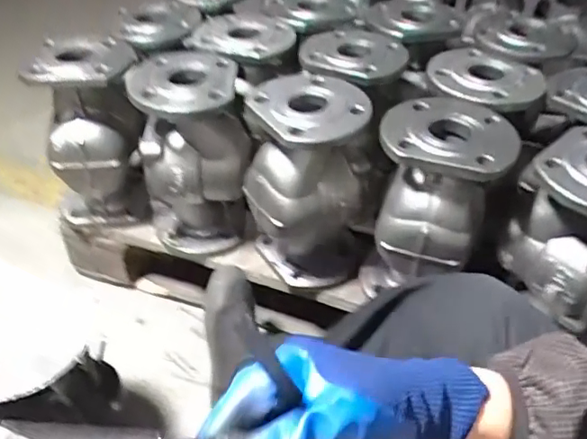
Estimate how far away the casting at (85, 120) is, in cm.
87.6
